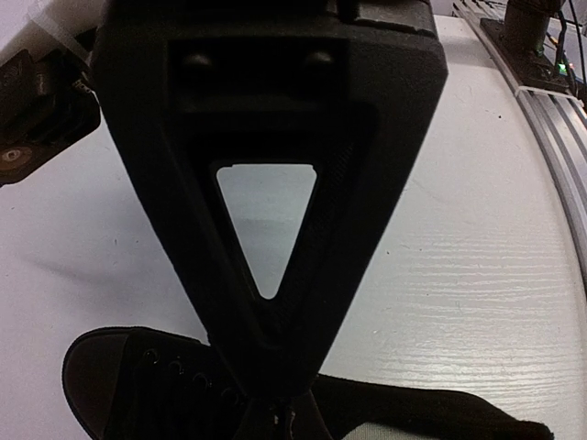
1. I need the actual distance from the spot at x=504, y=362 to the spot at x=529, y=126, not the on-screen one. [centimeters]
24 centimeters.
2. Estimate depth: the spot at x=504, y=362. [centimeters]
14 centimeters.
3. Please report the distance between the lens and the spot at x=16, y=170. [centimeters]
8 centimeters.
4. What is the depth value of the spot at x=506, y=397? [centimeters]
13 centimeters.
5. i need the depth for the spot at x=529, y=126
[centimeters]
24 centimeters.
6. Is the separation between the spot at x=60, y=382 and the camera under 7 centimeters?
No.
